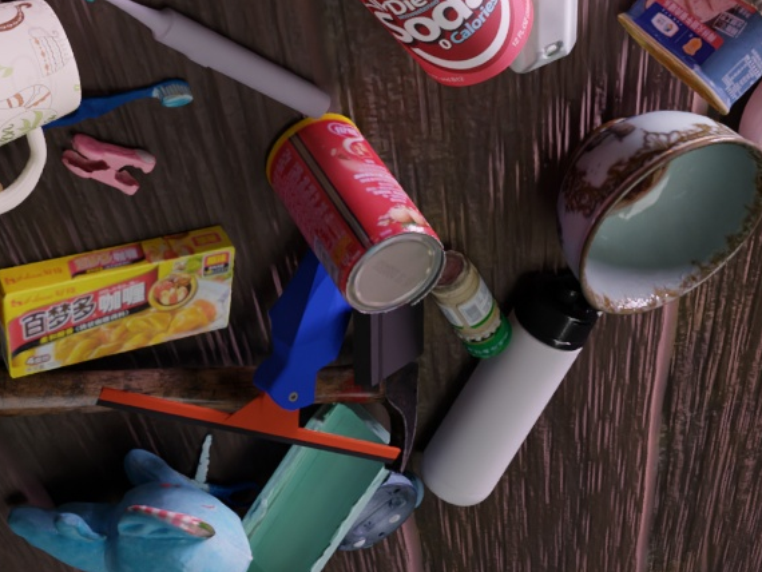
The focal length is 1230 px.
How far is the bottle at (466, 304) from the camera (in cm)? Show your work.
Edges: (446, 251), (507, 346)
True size parallel to the image plane ≈ 8.7 cm
Apparent size = √((507 - 446)² + (346 - 251)²) = 113 px
Depth = focal length × true size / apparent size = 1230 × 8.7 / 113 = 94.7 cm
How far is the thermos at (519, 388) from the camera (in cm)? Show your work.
Edges: (571, 275), (444, 501)
True size parallel to the image plane ≈ 22.0 cm
Apparent size = √((571 - 444)² + (501 - 275)²) = 259 px
Depth = focal length × true size / apparent size = 1230 × 22.0 / 259 = 104.5 cm
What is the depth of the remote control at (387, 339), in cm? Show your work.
Edges: (421, 302), (356, 383)
True size parallel to the image plane ≈ 7.2 cm
Apparent size = √((421 - 356)² + (383 - 302)²) = 104 px
Depth = focal length × true size / apparent size = 1230 × 7.2 / 104 = 85.2 cm
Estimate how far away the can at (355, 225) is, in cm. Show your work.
Edges: (293, 123), (414, 302)
True size parallel to the image plane ≈ 13.3 cm
Apparent size = √((414 - 293)² + (302 - 123)²) = 216 px
Depth = focal length × true size / apparent size = 1230 × 13.3 / 216 = 75.7 cm
